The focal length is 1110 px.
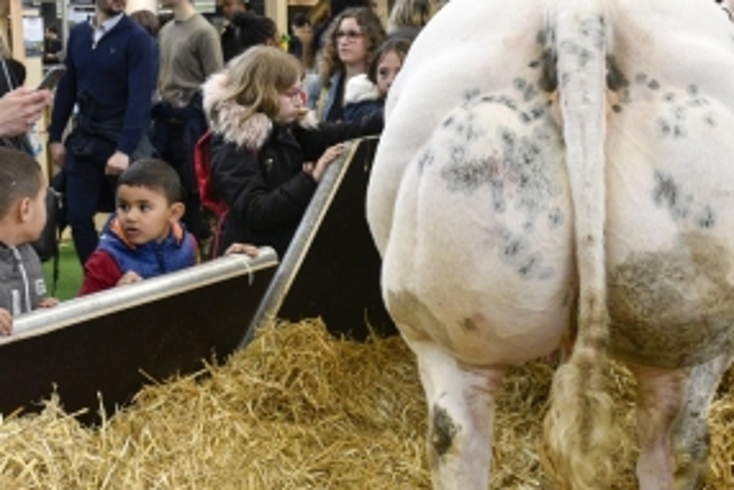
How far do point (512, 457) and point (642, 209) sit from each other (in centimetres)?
118

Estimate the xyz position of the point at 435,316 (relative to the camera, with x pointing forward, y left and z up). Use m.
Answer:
(1.88, -0.11, -0.12)

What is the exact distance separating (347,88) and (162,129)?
1.85m

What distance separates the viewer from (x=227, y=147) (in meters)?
3.61

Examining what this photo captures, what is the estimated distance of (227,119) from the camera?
11.8ft

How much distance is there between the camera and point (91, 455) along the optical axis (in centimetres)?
229

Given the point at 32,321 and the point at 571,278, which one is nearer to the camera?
the point at 571,278

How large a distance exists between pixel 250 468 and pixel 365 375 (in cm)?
74

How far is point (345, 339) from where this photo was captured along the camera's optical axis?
3.39m

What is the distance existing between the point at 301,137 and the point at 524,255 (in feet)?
7.37

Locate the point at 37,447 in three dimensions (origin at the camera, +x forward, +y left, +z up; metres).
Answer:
(2.18, 0.65, -0.40)

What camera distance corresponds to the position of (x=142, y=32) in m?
5.38

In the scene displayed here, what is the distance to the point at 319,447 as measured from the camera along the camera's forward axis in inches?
112

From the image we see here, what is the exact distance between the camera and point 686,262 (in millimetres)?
1773

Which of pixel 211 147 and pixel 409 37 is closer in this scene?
pixel 211 147

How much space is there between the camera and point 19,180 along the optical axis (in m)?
2.66

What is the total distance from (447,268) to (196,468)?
98 centimetres

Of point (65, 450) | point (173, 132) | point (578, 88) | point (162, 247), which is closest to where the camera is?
point (578, 88)

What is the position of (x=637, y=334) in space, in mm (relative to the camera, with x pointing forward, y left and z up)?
(1822, -437, -145)

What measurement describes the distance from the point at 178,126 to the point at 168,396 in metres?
3.50

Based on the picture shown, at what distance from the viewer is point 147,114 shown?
535 centimetres

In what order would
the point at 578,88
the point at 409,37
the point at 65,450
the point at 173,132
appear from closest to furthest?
the point at 578,88 < the point at 65,450 < the point at 409,37 < the point at 173,132

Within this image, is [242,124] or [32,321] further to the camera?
[242,124]
